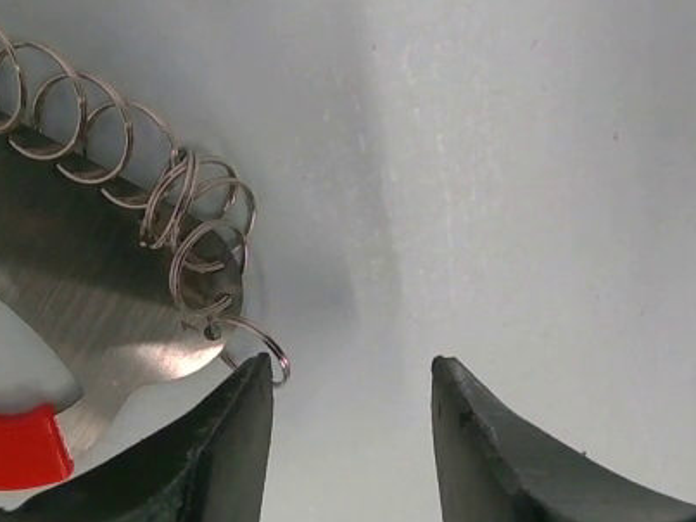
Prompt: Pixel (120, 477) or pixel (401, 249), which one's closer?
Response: pixel (120, 477)

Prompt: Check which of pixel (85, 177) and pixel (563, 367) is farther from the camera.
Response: pixel (563, 367)

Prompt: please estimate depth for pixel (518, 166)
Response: 17.6 centimeters

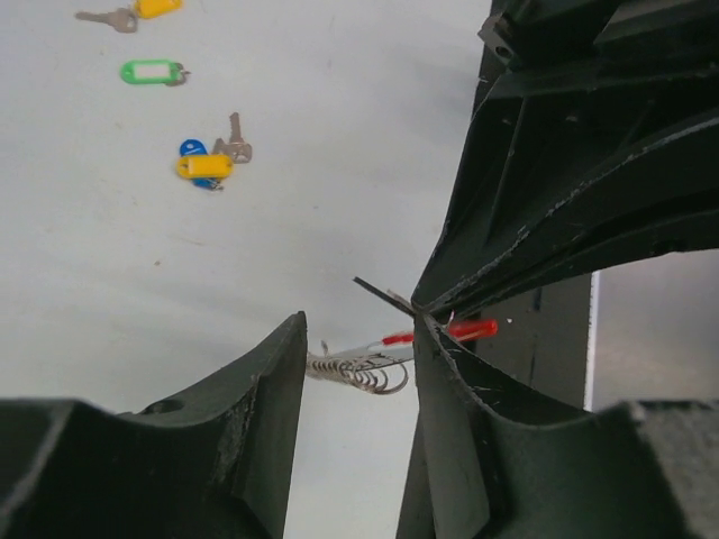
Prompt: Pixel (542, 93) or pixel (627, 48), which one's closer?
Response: pixel (627, 48)

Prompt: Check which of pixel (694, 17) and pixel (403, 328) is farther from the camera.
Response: pixel (403, 328)

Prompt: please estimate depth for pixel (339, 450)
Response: 35.9 centimeters

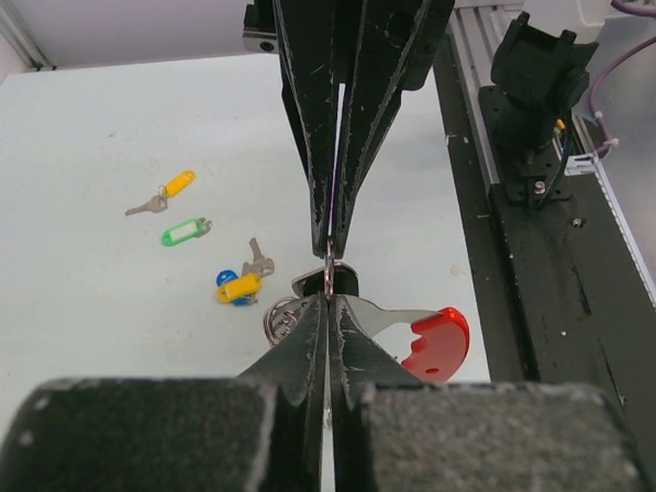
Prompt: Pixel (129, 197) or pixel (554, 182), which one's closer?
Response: pixel (554, 182)

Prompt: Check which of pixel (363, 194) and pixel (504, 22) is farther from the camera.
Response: pixel (504, 22)

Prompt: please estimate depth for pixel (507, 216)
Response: 47.0 centimeters

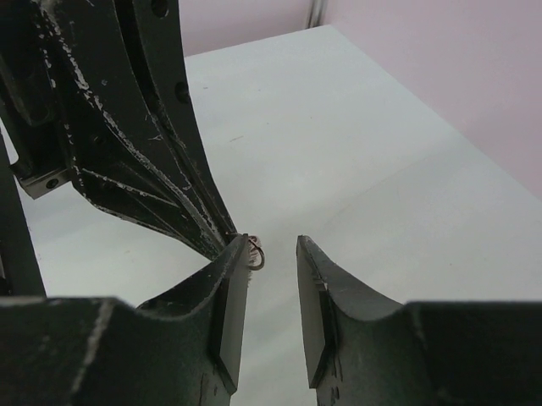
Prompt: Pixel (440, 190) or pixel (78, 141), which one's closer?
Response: pixel (78, 141)

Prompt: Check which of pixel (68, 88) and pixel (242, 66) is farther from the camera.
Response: pixel (242, 66)

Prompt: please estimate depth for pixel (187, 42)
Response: 66.8 centimeters

